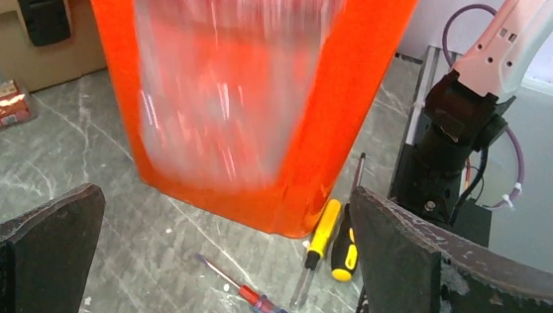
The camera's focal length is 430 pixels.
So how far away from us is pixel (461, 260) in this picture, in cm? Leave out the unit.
8.6
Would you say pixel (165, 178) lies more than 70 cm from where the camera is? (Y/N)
N
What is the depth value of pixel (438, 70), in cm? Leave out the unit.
75.6
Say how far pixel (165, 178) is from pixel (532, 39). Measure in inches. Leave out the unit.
16.3
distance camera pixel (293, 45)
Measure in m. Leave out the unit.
0.293
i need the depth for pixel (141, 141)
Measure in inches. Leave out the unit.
18.2
